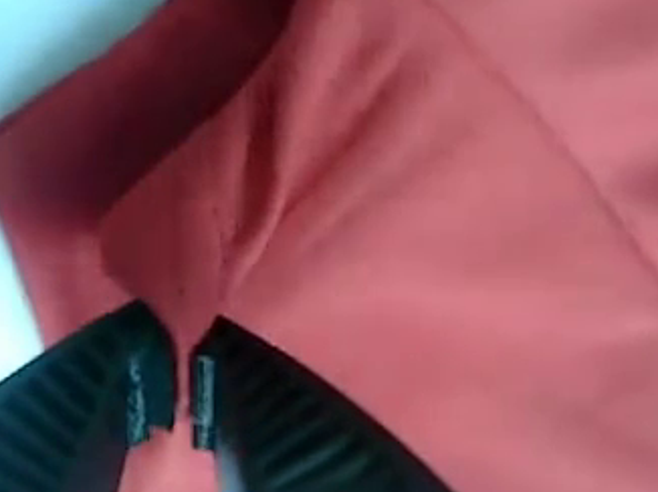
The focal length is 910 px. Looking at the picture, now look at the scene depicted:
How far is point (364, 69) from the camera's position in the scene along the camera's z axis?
13.1cm

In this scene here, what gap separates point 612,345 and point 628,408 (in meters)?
0.014

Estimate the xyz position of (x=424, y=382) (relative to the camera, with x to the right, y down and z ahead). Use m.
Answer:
(0.016, 0.023, 0.159)

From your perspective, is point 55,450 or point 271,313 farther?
point 271,313

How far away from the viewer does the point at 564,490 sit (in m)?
0.174

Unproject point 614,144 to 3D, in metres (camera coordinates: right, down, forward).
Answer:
(0.044, -0.016, 0.146)

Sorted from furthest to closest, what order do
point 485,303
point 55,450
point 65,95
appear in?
1. point 485,303
2. point 65,95
3. point 55,450

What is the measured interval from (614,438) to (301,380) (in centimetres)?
7.8

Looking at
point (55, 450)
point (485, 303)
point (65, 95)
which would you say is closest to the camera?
point (55, 450)

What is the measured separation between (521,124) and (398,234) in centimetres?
2.5

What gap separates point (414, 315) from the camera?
149mm

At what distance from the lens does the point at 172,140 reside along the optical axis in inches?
5.18

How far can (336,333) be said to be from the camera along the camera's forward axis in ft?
0.486

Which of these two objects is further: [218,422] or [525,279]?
[525,279]

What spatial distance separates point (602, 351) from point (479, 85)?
0.054 meters

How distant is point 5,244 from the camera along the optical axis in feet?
0.432

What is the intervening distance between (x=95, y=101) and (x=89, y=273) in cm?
2.7

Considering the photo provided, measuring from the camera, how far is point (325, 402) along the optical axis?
11.2 centimetres

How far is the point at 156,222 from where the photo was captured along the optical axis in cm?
13.2

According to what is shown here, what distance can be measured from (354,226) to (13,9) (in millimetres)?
58

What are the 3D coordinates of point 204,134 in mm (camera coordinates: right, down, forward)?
(-18, -16, 132)

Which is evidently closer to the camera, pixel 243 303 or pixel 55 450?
pixel 55 450

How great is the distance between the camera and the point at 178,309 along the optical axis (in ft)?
0.442
